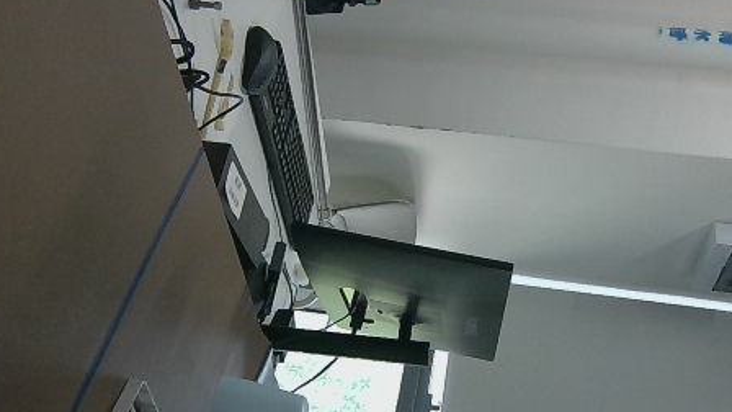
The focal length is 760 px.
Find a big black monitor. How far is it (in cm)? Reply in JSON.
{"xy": [394, 291], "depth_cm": 118.3}
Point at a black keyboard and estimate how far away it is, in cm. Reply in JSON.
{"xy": [263, 77], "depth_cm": 120.5}
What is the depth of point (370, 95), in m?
2.51
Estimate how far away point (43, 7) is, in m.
0.51
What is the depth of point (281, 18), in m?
1.35
